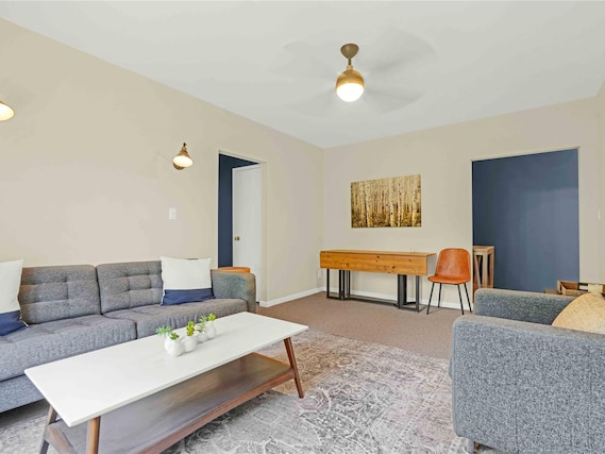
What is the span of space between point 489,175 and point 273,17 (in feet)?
15.1

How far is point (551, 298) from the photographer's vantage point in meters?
1.72

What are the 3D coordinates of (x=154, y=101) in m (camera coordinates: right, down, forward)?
(-1.44, -1.23, 3.01)

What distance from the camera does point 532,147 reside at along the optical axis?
3.41 m

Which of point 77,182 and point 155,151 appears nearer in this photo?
point 77,182

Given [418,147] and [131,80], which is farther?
[418,147]

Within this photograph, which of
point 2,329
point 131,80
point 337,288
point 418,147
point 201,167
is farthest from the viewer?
point 337,288

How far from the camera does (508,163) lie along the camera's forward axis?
485 cm

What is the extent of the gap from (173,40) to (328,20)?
3.90ft

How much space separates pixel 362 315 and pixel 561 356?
8.92 ft

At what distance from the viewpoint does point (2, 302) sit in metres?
1.86

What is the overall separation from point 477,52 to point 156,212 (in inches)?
124

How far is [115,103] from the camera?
2.74 meters

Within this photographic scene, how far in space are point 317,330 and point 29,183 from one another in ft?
8.85

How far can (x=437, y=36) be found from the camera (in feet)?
7.06

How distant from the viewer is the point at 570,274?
431 cm

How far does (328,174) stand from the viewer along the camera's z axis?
17.1 feet

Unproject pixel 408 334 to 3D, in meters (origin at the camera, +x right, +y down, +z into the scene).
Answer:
(1.07, 1.07, 2.96)

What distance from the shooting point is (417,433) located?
1.49 meters

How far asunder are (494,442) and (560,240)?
4.51 meters

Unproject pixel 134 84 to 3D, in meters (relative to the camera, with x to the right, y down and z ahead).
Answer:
(-1.55, -1.32, 2.86)

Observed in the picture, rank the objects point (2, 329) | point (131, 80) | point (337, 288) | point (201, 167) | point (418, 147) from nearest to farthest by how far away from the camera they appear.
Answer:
1. point (2, 329)
2. point (131, 80)
3. point (201, 167)
4. point (418, 147)
5. point (337, 288)

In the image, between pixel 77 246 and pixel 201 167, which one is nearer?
pixel 77 246
